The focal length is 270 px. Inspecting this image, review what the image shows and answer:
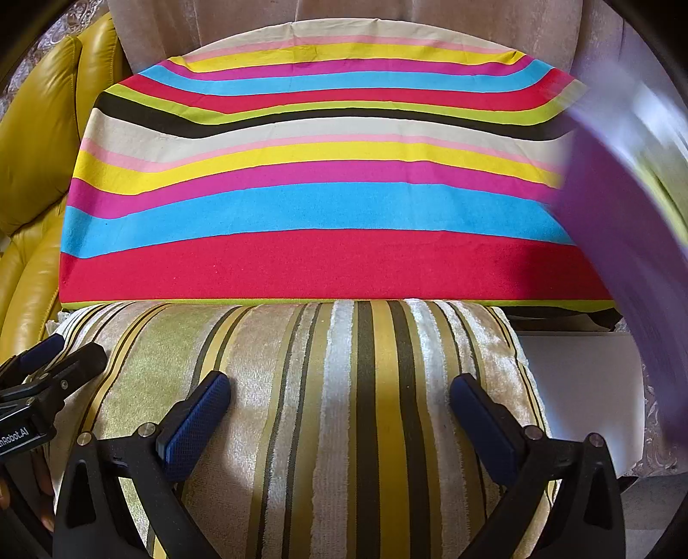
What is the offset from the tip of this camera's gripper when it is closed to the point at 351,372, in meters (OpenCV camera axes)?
(0.004, -0.005, -0.020)

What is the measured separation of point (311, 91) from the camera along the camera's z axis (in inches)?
15.26

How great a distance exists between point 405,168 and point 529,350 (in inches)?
8.40

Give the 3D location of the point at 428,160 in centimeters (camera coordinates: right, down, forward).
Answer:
(10.2, -15.7, 26.0)

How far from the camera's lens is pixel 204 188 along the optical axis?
0.26 meters

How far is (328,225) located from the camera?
218 millimetres

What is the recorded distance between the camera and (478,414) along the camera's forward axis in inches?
3.00

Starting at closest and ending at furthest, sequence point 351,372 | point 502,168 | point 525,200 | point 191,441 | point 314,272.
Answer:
1. point 191,441
2. point 351,372
3. point 314,272
4. point 525,200
5. point 502,168

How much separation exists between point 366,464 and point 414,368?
48mm

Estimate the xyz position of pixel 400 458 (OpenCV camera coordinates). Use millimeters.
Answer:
(22, 58, 82)

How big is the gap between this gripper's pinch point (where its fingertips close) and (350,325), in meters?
0.02

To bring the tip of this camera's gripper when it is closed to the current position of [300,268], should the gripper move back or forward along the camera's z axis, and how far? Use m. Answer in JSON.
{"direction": "forward", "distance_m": 0.070}

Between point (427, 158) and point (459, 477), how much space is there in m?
0.30

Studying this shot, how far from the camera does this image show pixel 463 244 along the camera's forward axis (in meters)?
0.20

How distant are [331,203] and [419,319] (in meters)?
0.14

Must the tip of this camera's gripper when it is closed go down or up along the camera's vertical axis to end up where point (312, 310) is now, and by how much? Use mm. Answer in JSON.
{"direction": "up", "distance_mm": 30}

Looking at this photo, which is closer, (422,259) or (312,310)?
(312,310)

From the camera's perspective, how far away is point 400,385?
0.343 ft

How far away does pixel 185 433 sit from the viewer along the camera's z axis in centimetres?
6.4

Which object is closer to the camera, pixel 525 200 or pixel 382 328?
pixel 382 328

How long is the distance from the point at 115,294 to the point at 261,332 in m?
0.20

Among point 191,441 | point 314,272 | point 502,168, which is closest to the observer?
point 191,441

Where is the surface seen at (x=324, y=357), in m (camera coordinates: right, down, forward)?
(-0.006, 0.026, 0.115)

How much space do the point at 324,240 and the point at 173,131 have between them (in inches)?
14.35

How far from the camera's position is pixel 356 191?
237mm

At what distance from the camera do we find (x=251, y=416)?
93mm

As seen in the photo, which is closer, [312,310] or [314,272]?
[312,310]
